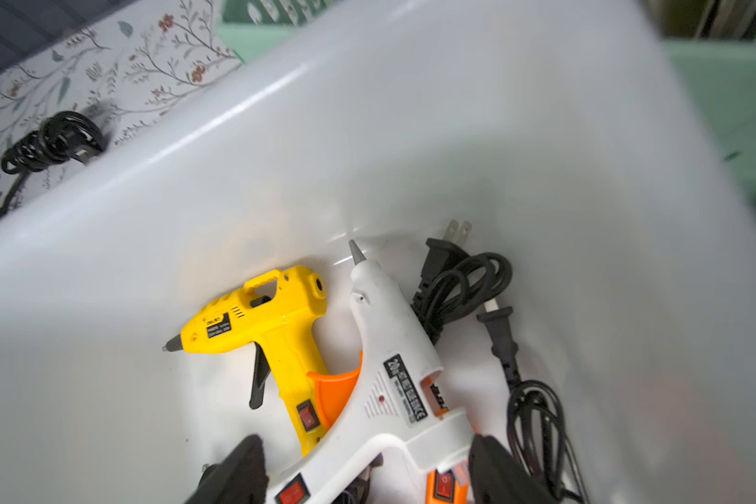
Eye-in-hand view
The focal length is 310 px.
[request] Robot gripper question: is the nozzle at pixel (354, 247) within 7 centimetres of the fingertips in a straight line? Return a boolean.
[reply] False
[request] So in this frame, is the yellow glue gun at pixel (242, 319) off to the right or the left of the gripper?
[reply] Left
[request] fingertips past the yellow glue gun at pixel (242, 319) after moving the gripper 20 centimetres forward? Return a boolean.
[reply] True
